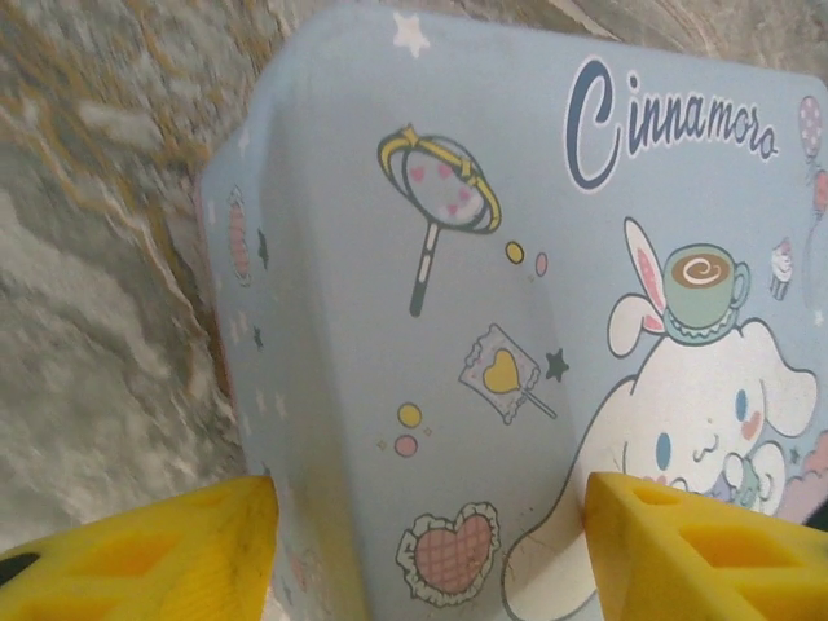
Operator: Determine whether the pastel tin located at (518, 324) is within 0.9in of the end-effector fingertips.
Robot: no
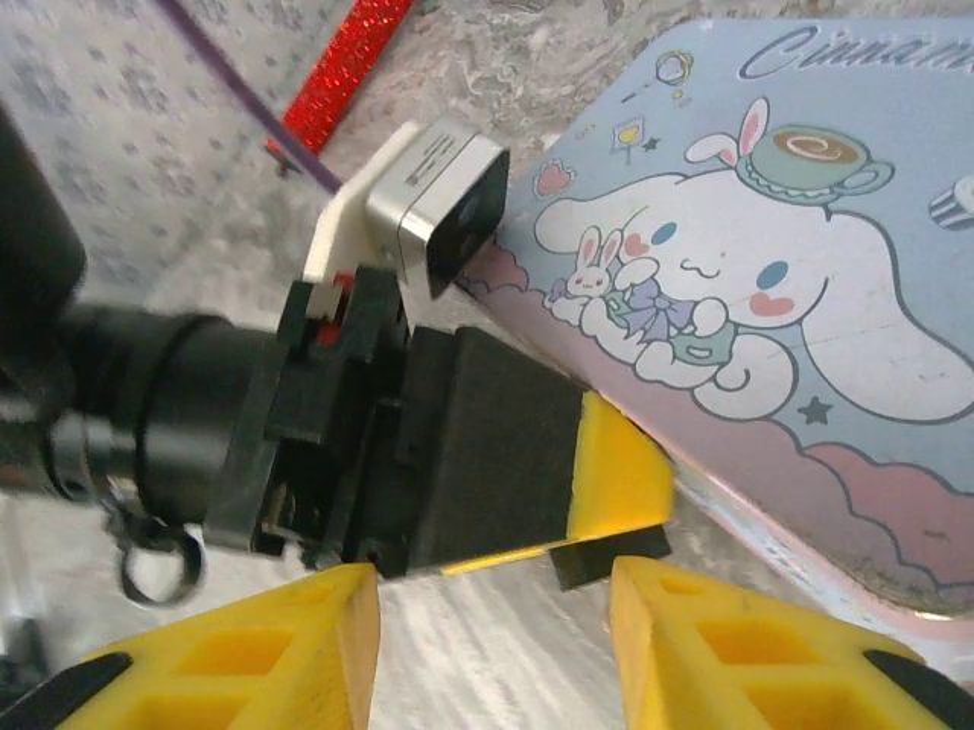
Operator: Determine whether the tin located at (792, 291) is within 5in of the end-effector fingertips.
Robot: yes
